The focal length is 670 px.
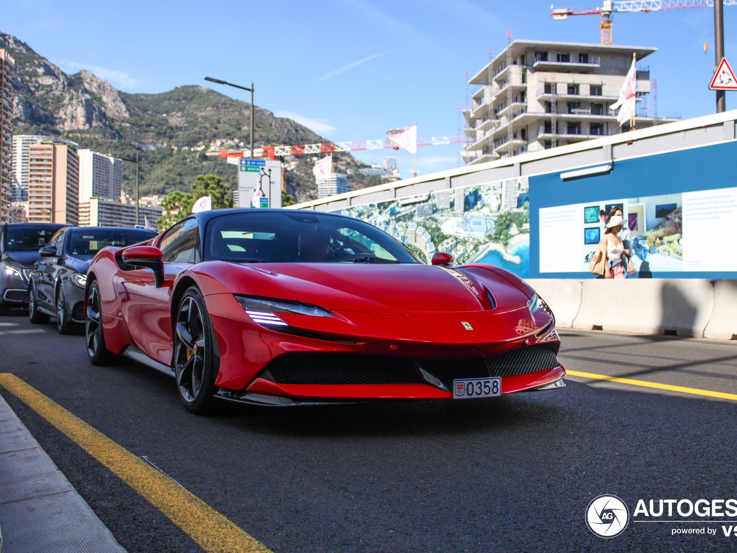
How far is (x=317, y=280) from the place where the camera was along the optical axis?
3524mm

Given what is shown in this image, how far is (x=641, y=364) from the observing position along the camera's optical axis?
606 cm

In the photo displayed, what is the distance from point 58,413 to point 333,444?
1.76m

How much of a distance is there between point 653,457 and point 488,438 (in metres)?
0.74

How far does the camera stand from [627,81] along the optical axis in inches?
760

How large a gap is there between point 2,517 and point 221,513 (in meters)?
0.71

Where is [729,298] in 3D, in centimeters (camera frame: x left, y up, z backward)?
(-483, -29, -891)

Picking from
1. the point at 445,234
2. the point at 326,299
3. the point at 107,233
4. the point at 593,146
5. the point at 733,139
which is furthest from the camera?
the point at 445,234

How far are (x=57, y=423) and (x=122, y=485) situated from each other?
4.19ft

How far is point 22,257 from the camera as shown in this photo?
11.9 metres

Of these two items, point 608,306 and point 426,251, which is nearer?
point 608,306

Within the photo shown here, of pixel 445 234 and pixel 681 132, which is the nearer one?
pixel 681 132

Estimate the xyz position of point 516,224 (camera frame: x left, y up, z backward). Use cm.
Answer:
(-382, 135, -1726)

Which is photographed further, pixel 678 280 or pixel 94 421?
pixel 678 280

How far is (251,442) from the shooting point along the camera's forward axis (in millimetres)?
3196

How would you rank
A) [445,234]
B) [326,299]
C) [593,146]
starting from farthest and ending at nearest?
1. [445,234]
2. [593,146]
3. [326,299]

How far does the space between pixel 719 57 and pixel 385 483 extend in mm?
12975

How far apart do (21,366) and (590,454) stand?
15.9 feet

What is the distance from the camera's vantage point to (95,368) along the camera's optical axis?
18.6 ft

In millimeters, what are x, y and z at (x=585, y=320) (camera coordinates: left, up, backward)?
(-3551, -725, -10885)

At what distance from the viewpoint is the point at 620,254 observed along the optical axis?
46.9 ft

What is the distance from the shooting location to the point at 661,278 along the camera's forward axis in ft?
42.3

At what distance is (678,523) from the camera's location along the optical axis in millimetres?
2138
